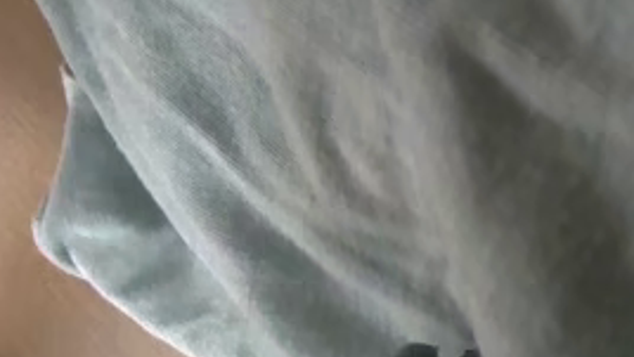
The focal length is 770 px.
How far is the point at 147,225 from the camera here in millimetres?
178

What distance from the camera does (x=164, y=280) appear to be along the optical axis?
17.9 centimetres

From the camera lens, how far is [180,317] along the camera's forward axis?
0.178 metres

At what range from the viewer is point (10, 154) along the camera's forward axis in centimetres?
28.0

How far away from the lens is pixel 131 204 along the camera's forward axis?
178 millimetres

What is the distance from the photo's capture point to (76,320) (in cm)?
26.3

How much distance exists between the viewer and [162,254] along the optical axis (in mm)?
178
